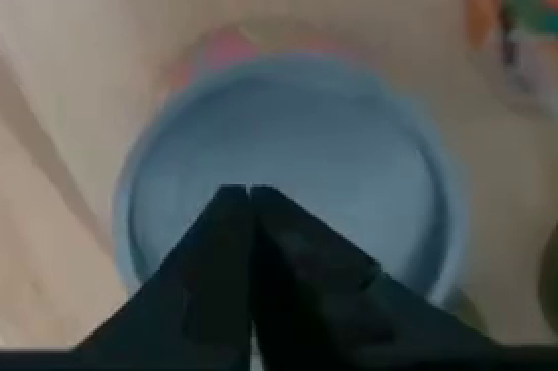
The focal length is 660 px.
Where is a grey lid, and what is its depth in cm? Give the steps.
Pixel: (293, 122)
Endpoints: (126, 164), (456, 183)
Size in the image = √((456 - 126)² + (183 - 164)²) = 331 px
Real size ≈ 6.1 cm
Depth = focal length × real size / size in the image = 660 × 6.1 / 331 = 12.2 cm
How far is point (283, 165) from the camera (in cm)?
12.4
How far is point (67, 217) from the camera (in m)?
0.345
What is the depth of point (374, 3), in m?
0.168
